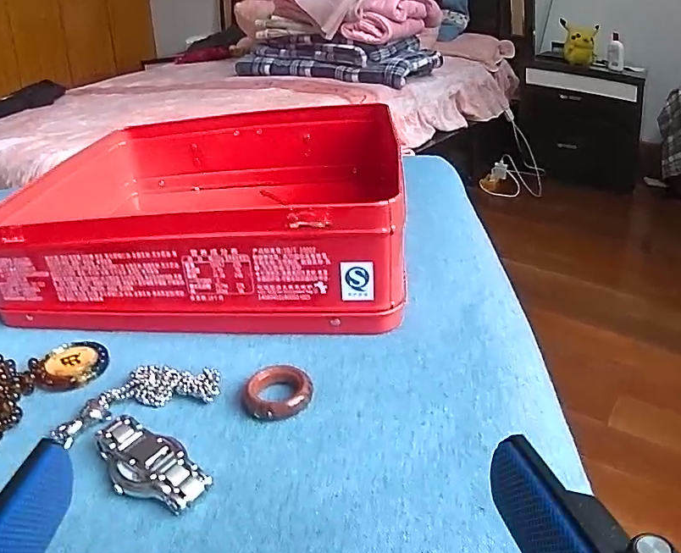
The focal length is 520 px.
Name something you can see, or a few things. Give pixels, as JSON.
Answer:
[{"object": "bed", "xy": [196, 106]}]

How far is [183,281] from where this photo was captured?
24.7cm

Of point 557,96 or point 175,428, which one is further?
point 557,96

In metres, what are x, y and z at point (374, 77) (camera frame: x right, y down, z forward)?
(0.104, -0.552, 1.377)

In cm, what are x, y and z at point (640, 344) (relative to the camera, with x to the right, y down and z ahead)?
(69.2, 14.7, 104.4)

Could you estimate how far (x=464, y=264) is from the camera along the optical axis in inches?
12.40

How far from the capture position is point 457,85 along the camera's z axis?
168.3cm

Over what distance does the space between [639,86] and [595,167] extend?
0.375 metres

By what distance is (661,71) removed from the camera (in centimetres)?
183.2

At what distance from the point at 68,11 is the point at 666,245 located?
3.668m

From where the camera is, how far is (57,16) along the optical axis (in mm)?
2843

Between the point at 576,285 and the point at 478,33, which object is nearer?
the point at 576,285

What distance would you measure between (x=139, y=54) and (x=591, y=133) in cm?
320.3

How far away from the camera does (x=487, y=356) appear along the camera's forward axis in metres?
0.236

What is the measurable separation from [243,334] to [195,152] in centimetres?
24.7

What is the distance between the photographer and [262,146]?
0.442 meters

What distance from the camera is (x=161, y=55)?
3.578 m

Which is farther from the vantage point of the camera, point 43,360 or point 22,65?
point 22,65
